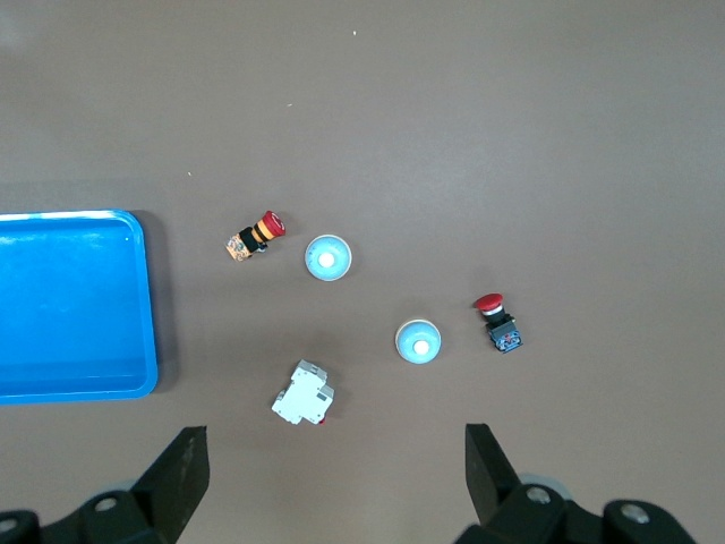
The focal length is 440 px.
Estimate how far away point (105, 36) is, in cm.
57.7
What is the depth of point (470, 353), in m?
0.631
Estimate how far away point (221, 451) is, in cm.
64.9
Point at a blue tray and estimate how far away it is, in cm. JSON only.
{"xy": [76, 325], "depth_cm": 62.5}
